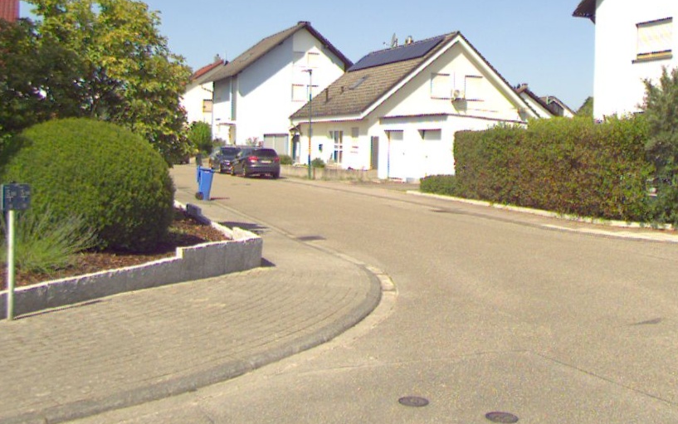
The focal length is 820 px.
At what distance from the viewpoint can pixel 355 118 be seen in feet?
143

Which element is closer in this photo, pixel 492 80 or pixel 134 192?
pixel 134 192

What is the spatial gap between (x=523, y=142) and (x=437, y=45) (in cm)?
2336

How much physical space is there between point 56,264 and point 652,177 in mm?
13308

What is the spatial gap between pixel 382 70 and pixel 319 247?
33661 mm

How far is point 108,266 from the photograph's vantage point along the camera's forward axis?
311 inches

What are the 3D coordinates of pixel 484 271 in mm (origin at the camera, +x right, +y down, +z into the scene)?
(1836, 718, 10335)

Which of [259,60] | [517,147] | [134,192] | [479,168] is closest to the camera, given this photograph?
[134,192]

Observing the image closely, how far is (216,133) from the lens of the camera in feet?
231

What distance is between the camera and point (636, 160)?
57.2 feet

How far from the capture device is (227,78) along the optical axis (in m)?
69.1

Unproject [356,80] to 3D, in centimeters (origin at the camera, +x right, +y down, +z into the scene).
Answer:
(104, -741, 4713)

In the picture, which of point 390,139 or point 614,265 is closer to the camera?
point 614,265

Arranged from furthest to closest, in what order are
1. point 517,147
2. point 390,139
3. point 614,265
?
point 390,139 → point 517,147 → point 614,265

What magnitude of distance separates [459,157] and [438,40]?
65.3 feet

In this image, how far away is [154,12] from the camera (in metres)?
13.0

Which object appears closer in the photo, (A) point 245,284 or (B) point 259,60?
(A) point 245,284

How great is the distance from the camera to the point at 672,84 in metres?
16.4

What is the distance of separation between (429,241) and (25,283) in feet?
24.7

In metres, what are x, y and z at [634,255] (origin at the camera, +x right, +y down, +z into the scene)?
(4.39, 0.62, 12.08)

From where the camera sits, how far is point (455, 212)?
19626mm

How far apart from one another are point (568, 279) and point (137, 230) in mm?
5114

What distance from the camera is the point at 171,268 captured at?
344 inches
